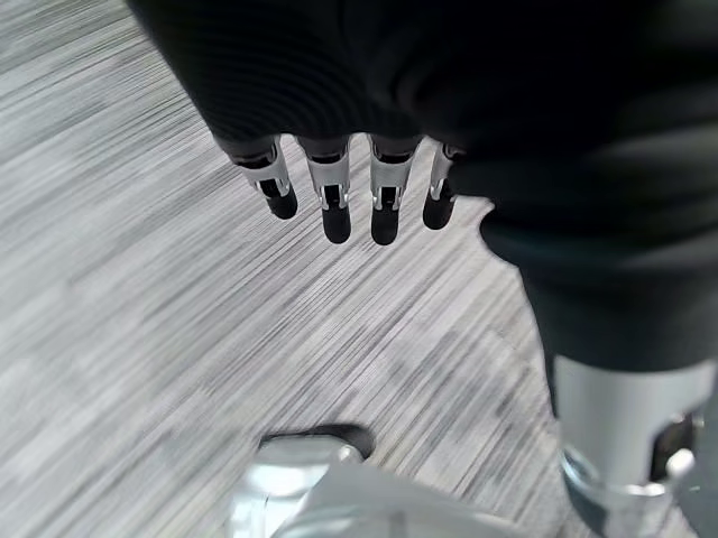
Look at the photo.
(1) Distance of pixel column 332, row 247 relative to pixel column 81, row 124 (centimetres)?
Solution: 44.0 centimetres
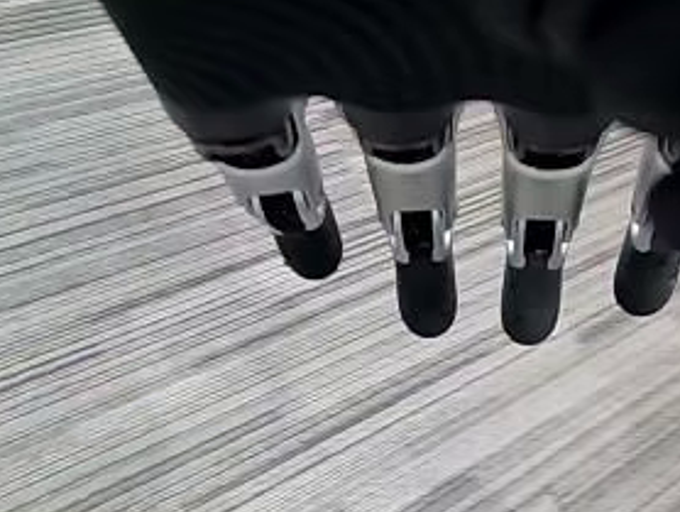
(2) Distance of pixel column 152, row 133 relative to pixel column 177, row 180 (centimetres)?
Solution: 4.3 centimetres
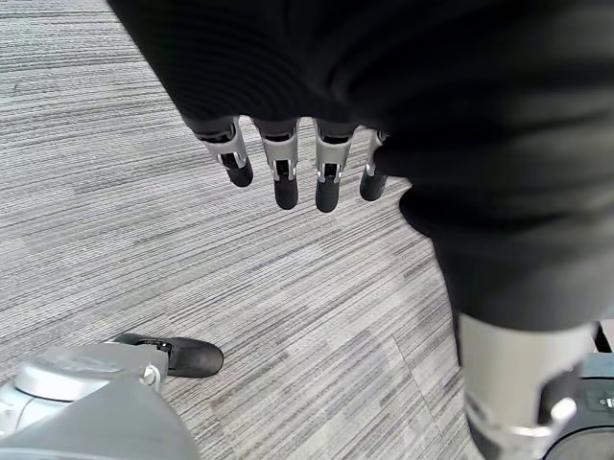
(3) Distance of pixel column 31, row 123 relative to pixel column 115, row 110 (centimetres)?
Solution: 12.2 centimetres
